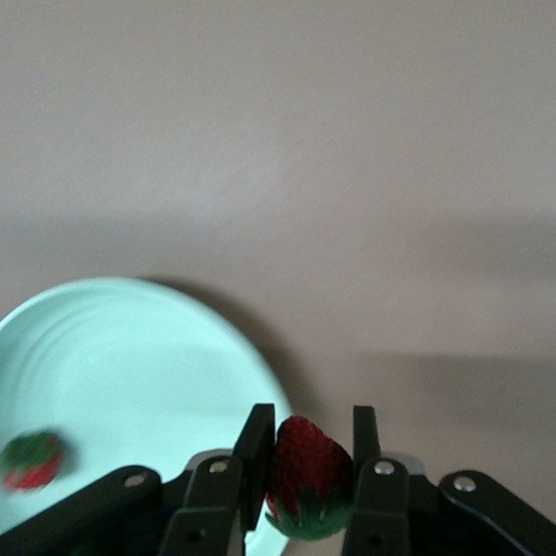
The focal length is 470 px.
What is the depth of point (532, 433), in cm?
24.2
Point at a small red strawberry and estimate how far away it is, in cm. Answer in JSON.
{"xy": [32, 457], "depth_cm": 25.9}
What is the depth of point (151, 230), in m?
0.256
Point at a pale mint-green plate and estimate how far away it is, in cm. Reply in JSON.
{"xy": [124, 364], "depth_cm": 26.6}
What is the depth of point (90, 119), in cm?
25.3
